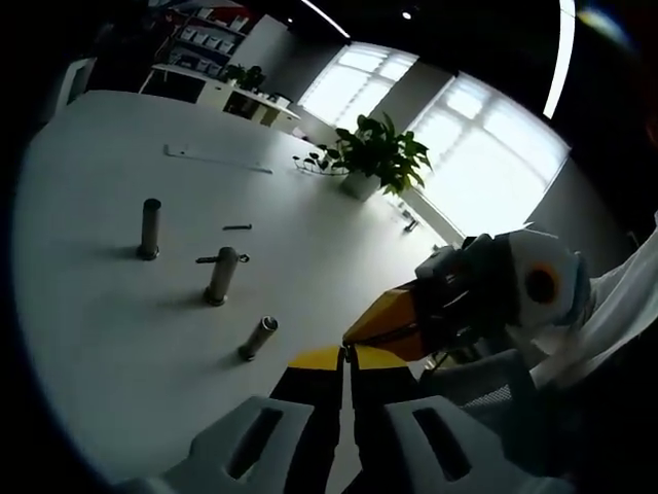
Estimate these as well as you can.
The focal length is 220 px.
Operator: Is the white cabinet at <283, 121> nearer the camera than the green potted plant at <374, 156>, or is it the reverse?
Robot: The green potted plant
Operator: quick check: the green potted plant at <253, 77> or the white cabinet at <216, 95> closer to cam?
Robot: The white cabinet
